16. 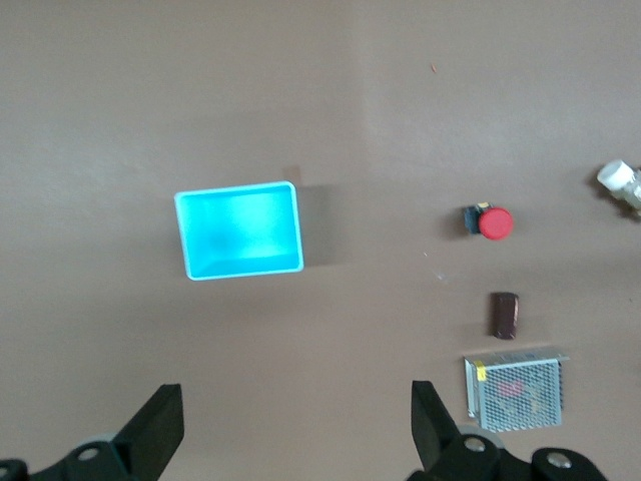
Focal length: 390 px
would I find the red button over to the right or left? right
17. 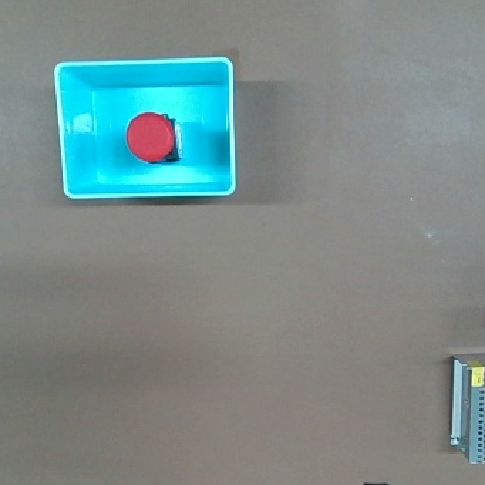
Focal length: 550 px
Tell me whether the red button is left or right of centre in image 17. left
